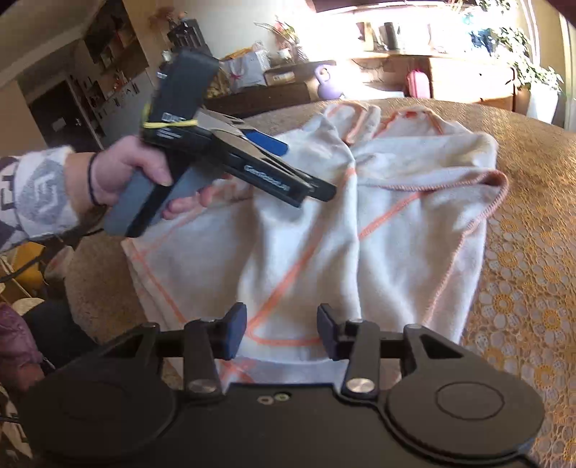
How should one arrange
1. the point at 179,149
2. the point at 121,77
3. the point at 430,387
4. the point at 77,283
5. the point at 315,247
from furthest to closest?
the point at 121,77 → the point at 77,283 → the point at 315,247 → the point at 179,149 → the point at 430,387

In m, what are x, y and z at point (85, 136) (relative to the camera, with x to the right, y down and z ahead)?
(-3.702, -2.072, 3.696)

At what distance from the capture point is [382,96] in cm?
143.9

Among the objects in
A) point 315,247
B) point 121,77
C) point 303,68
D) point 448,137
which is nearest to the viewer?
point 315,247

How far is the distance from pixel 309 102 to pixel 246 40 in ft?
3.135

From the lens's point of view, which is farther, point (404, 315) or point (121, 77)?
point (121, 77)

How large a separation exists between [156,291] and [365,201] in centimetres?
23.4

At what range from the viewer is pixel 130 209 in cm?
21.4

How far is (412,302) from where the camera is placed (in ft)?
0.558

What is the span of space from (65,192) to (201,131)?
0.508ft

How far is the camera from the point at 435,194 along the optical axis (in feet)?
0.769

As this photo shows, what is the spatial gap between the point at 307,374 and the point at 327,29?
2114 millimetres

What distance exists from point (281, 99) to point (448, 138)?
1800mm

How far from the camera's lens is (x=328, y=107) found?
437mm

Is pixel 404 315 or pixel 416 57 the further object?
pixel 416 57

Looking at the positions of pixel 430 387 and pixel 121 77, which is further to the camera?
pixel 121 77

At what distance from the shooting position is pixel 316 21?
142.8 centimetres

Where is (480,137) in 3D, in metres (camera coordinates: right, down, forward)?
(0.263, -0.146, 0.264)

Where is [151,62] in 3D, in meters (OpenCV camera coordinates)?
(-1.441, -2.023, 2.155)

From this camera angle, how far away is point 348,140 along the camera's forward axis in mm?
361

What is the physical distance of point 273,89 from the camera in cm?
175.8

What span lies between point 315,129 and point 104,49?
158.41 inches

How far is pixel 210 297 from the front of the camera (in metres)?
0.231
